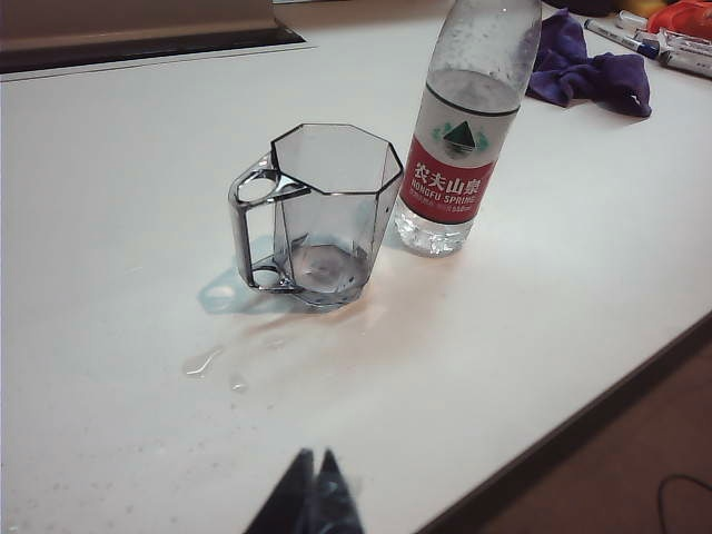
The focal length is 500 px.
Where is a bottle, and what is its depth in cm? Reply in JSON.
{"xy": [487, 41], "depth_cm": 29.7}
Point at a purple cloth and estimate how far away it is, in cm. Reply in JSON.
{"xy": [564, 75], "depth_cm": 66.1}
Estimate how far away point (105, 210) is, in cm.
38.7
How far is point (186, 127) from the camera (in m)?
0.49
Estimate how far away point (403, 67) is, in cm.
67.2
